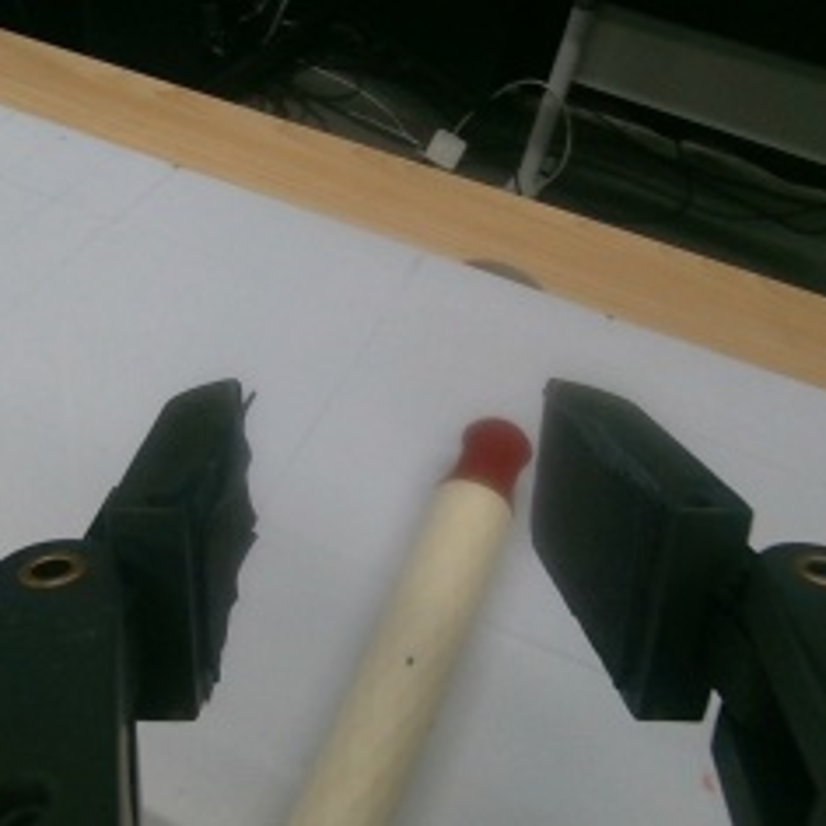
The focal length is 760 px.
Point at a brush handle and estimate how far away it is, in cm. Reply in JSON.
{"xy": [390, 701], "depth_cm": 17.2}
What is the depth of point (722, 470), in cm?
25.4
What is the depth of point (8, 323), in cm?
26.8
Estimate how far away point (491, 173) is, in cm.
156.6
